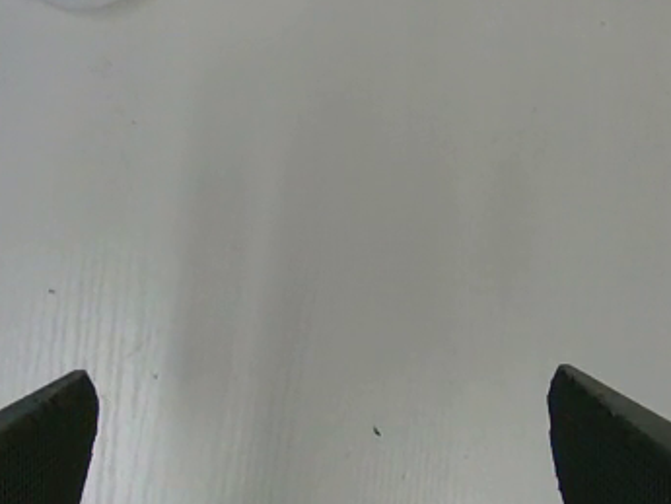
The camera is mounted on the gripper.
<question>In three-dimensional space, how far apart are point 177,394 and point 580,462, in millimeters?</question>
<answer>Just about 243 mm.</answer>
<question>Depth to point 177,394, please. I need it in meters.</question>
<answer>0.341 m.</answer>
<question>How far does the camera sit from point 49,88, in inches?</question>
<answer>The camera is 13.5 in from point 49,88.</answer>
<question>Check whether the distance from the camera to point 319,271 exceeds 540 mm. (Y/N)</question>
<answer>N</answer>
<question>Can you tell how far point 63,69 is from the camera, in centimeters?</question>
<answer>That's 34.6 cm.</answer>
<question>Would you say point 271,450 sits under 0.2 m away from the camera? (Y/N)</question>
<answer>N</answer>
